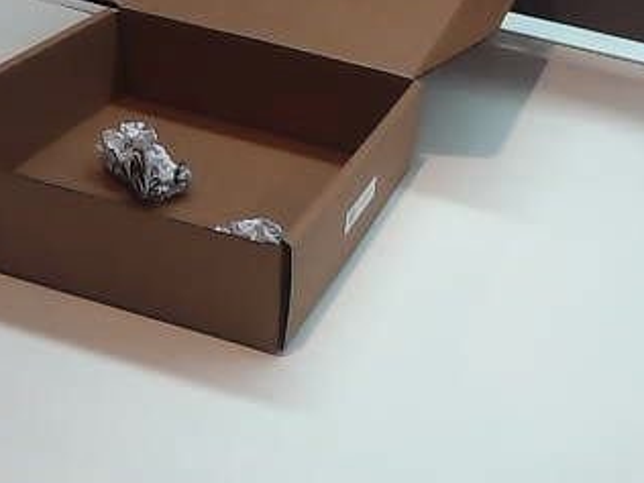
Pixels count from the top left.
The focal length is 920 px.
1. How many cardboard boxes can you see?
I can see one cardboard box.
2. Farther one, the small white label at x=359, y=204 or the spot at pixel x=457, y=441?
the small white label at x=359, y=204
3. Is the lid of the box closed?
No, it's open.
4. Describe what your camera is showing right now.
An open brown cardboard box sits on a white surface, with crumpled silvery pieces inside it and a small white label on its side.
